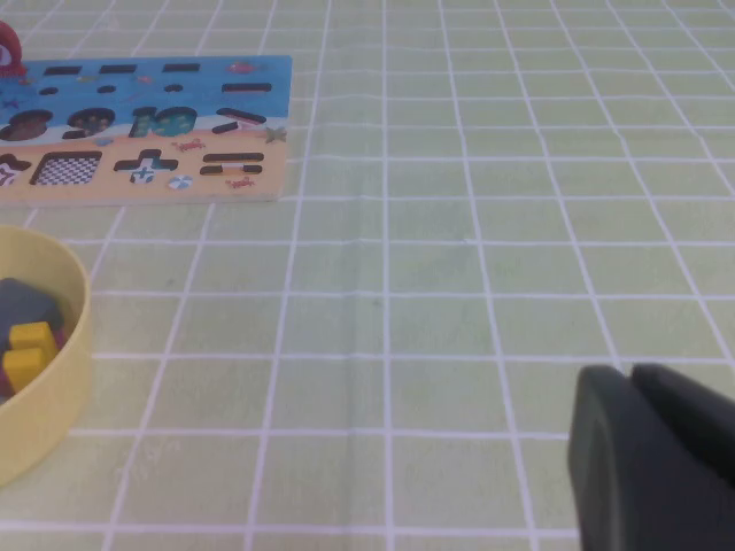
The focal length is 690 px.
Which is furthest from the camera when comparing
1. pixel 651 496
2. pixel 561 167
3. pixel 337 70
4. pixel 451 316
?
pixel 337 70

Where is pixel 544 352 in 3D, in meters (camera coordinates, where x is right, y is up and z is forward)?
(0.073, -0.027, 0.272)

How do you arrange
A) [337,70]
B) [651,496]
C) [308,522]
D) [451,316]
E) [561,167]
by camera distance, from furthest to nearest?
[337,70] > [561,167] > [451,316] > [308,522] > [651,496]

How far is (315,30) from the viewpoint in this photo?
1.726ft

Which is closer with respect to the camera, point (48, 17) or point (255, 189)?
point (255, 189)

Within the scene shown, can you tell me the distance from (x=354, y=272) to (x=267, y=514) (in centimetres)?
12.3

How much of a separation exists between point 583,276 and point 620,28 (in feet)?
0.899

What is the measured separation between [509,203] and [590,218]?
0.129ft

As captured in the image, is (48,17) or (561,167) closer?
(561,167)

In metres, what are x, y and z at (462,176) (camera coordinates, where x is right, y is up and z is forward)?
(0.055, 0.057, 0.368)

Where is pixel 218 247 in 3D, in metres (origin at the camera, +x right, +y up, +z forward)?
(-0.067, 0.017, 0.335)

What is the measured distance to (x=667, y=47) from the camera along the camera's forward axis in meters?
0.466

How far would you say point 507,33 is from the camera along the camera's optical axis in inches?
19.65

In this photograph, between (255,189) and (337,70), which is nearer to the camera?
(255,189)

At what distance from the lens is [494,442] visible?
0.243 m

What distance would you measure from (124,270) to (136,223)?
37 mm

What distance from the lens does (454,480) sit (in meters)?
0.233

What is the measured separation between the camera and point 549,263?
311 millimetres

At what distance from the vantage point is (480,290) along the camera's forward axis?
301 millimetres

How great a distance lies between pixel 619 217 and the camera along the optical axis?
0.333m

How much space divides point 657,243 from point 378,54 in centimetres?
25.3

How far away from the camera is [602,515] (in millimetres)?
102

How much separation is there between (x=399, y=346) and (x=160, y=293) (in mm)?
113
